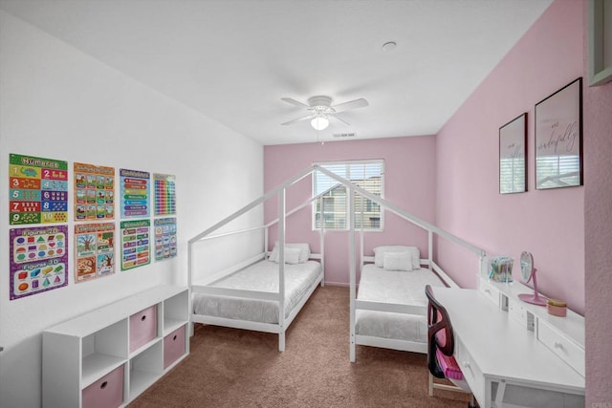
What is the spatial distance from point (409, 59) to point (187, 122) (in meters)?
2.35

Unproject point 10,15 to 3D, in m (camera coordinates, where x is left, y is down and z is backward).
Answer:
(1.72, -1.10, -1.56)

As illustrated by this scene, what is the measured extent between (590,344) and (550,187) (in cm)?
110

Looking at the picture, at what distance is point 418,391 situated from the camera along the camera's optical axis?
2031mm

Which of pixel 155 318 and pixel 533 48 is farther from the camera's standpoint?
pixel 155 318

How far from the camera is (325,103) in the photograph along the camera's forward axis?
106 inches

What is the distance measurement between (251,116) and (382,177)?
237 centimetres

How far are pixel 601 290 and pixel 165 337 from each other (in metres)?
2.69

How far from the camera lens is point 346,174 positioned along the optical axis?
15.3 feet

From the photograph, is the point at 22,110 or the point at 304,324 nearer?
the point at 22,110

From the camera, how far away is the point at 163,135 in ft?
8.86

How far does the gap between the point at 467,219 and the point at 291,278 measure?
2.16 meters

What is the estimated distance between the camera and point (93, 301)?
202 centimetres

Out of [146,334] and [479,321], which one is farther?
[146,334]

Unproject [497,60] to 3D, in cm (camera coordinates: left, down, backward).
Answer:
(-145, -109, -203)

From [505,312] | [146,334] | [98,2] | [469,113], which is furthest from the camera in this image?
[469,113]

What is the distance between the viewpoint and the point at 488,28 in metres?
1.66

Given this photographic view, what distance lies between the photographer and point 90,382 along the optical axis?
5.38ft

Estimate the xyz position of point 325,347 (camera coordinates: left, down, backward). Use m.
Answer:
(-0.19, 1.42, -2.65)

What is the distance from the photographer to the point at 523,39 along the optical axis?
174cm

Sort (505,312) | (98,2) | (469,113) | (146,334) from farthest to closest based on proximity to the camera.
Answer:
(469,113), (146,334), (505,312), (98,2)

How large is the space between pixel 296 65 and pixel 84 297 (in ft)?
7.72

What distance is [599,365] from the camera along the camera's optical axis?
667 millimetres
